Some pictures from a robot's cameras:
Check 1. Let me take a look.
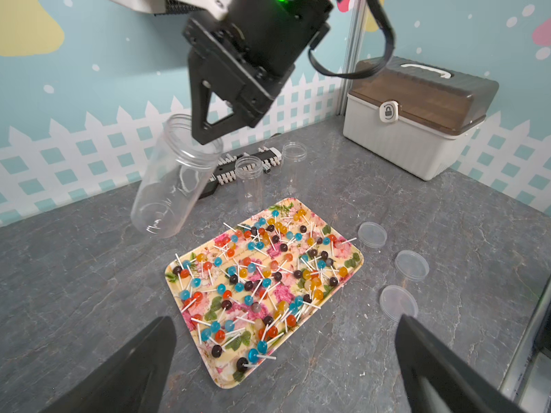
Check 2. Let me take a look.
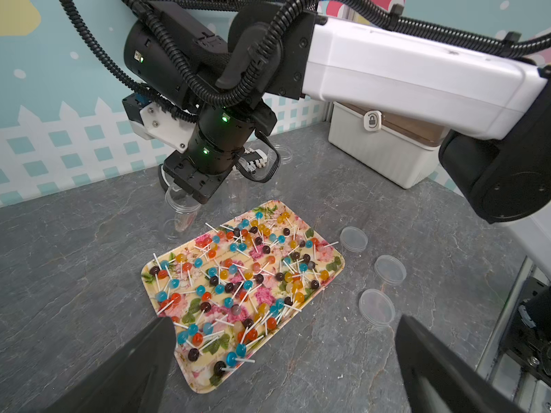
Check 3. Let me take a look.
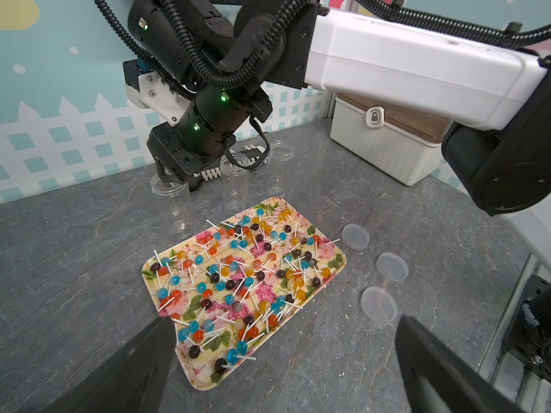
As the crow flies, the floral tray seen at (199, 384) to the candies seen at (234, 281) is 12.9 centimetres.
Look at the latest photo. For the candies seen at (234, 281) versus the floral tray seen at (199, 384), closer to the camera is the floral tray.
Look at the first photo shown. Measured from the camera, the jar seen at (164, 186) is 21.4 centimetres away.
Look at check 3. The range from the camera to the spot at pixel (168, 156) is 28.2 centimetres.
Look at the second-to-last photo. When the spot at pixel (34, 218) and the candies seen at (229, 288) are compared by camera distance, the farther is the spot at pixel (34, 218).
